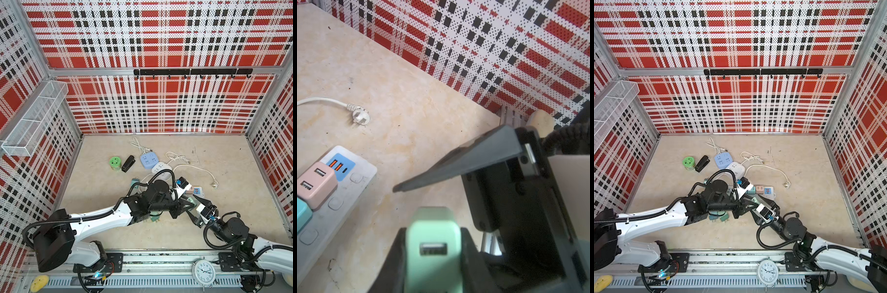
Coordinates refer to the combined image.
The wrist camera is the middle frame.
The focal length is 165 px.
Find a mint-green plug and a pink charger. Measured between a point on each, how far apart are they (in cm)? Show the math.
Mint-green plug: pixel (434, 243), depth ≈ 7.4 cm
Pink charger: pixel (314, 185), depth ≈ 18.6 cm
Gap in the image plane ≈ 13.4 cm
Depth gap = 18.6 − 7.4 = 11.2 cm
Distance = √(gap in the image plane² + depth gap²) = √(13.4² + 11.2²) = 17.5 cm
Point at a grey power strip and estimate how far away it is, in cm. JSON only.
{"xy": [347, 200], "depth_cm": 23.0}
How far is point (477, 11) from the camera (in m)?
0.446
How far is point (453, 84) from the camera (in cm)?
60.4
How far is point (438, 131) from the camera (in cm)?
40.7
